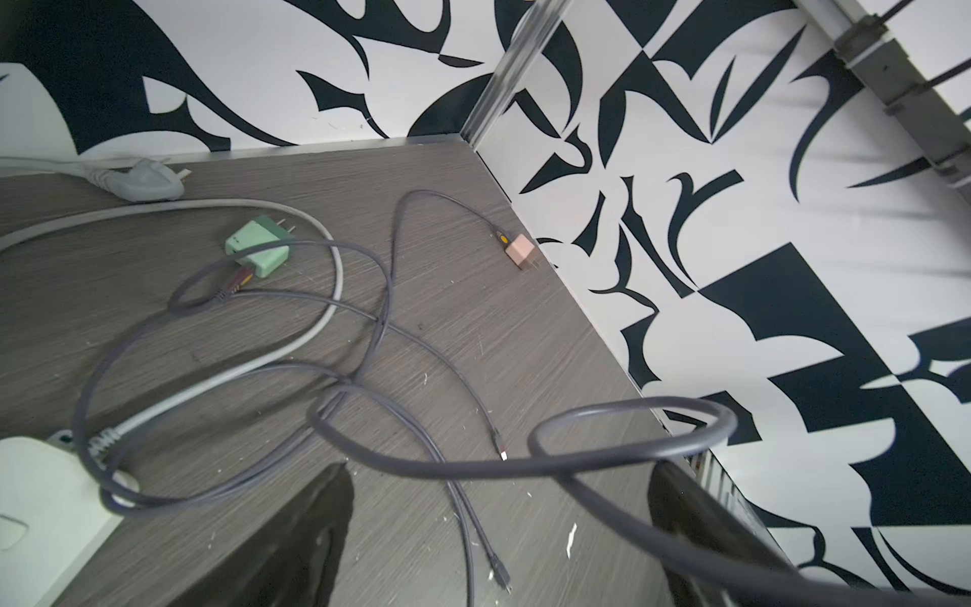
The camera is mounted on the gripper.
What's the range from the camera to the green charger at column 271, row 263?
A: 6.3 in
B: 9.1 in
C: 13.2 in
C: 13.2 in
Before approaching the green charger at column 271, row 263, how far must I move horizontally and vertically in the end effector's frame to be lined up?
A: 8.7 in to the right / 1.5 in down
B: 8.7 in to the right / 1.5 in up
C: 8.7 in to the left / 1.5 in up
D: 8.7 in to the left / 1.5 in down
D: 8.7 in to the left / 1.5 in down
